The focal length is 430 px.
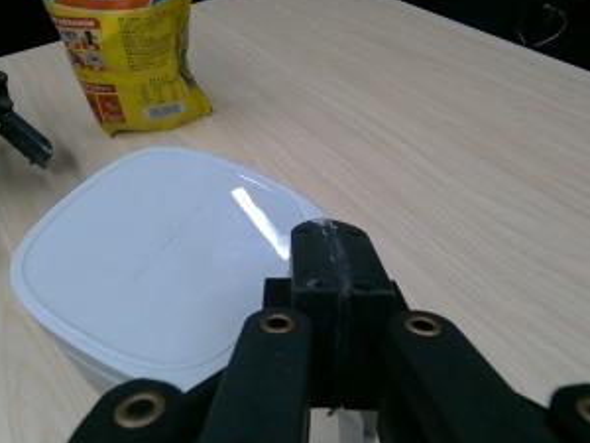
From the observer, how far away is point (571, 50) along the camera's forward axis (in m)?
1.425

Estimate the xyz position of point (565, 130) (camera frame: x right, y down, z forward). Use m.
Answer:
(0.221, -0.074, 0.355)

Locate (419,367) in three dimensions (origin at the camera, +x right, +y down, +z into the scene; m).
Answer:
(0.018, 0.021, 0.061)

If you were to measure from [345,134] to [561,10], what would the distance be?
59.17 inches

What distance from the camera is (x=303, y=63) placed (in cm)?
44.2

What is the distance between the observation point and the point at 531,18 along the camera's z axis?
4.763 ft

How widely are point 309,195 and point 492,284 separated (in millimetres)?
128

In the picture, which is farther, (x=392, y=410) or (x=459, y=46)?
(x=459, y=46)

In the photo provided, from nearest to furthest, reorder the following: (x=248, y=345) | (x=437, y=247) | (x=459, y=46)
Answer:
1. (x=248, y=345)
2. (x=437, y=247)
3. (x=459, y=46)

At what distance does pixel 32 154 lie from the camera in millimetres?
293

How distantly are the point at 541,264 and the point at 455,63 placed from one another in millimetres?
260

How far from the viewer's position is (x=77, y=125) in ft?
1.221

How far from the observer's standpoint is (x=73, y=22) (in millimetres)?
289

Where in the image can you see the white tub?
[152, 268]

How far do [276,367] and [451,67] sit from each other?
0.440 meters

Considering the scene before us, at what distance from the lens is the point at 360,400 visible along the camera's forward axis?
8.1cm

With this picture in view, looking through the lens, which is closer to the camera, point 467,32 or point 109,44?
point 109,44

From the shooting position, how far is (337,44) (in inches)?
18.69
